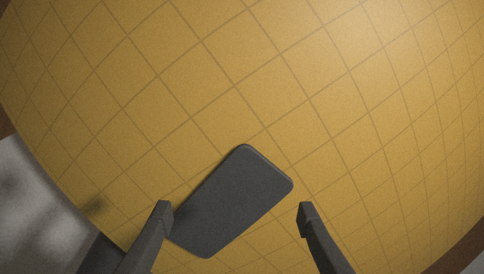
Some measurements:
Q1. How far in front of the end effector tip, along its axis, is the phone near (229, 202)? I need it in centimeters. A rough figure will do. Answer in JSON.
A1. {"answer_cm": 9}

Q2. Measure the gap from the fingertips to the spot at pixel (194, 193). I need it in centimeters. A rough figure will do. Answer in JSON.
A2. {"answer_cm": 11}

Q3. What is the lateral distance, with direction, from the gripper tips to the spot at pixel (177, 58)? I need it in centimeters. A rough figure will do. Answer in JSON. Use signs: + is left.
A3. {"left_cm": 5}

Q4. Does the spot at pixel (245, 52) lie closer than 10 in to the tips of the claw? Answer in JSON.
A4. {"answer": true}

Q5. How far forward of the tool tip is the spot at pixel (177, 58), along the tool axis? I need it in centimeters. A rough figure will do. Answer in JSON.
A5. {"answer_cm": 10}

